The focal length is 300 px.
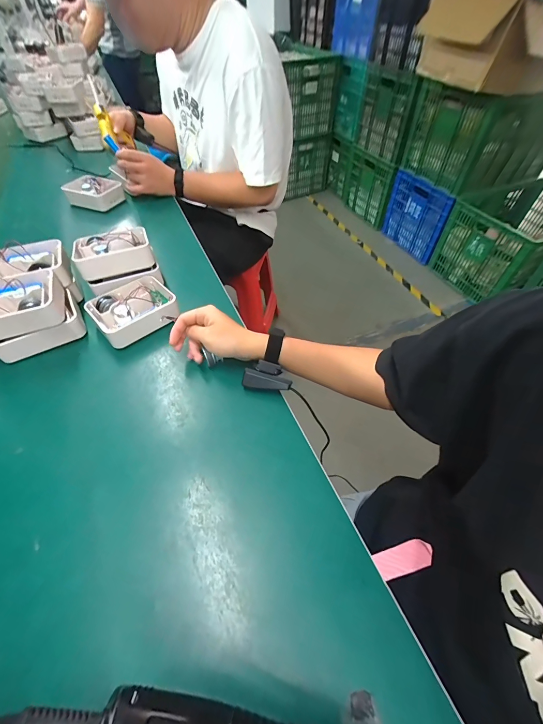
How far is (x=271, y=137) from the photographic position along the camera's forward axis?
0.734m

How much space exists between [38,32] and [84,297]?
2066mm

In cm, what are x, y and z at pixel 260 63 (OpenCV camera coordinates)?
(-2.4, -64.1, 65.1)

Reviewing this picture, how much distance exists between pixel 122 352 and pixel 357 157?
194.5cm

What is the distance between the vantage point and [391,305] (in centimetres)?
152.2

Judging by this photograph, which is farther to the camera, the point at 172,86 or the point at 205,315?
the point at 172,86

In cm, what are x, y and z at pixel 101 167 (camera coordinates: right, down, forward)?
(-51.4, -58.9, 91.7)

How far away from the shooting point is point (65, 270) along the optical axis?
510mm

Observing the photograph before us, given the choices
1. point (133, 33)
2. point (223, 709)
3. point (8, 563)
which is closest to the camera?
point (223, 709)

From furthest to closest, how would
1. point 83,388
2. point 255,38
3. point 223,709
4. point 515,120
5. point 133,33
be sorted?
point 515,120 → point 133,33 → point 255,38 → point 83,388 → point 223,709

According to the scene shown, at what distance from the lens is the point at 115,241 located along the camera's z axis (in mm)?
537

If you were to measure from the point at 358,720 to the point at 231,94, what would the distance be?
39.77 inches

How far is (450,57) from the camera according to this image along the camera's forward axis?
111.7 cm

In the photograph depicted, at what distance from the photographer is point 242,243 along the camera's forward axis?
959 mm

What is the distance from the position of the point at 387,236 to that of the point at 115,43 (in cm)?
174.9

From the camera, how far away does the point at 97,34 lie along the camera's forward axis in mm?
1476

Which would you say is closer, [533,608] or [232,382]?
[533,608]

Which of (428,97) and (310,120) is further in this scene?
(310,120)

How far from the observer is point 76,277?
54.9 centimetres

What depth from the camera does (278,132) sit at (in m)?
0.739

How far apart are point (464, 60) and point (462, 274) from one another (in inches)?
32.37

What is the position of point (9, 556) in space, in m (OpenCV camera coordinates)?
(-0.285, 0.212, 0.329)
